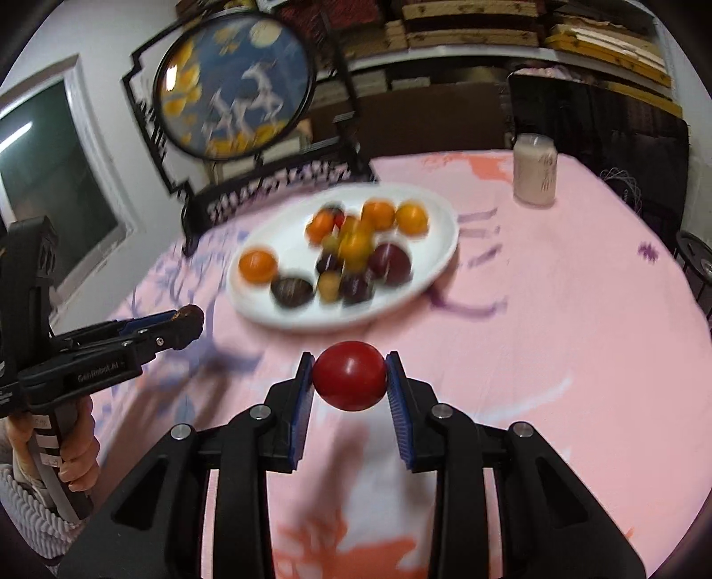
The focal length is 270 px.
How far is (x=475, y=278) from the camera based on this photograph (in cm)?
23.4

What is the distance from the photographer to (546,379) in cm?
14.5

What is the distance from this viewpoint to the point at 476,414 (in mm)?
148

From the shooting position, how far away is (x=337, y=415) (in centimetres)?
17.4

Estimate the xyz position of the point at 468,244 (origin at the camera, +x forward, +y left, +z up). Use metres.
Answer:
(0.270, -0.123, 0.049)

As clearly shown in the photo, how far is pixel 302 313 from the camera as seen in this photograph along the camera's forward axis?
0.248m

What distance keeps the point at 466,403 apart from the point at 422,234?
193mm

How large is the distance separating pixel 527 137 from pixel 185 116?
1.817 ft

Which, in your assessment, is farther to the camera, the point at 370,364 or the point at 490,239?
the point at 490,239

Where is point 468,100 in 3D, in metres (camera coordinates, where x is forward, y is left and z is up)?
(0.798, -0.448, 0.733)

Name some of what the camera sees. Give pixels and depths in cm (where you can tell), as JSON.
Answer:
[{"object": "pale jar", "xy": [534, 169], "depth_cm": 26.6}, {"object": "plate", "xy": [441, 250]}, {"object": "red tomato", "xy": [349, 375], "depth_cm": 10.3}, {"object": "brown fruit", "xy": [189, 314], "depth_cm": 17.1}]

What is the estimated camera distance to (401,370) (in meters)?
0.103

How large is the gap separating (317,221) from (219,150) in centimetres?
28.1

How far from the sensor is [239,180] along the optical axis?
0.458 meters

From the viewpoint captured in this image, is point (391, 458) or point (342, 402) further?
point (391, 458)

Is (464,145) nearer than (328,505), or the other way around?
(328,505)

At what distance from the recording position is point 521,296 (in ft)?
0.662

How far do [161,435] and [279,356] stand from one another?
0.144m
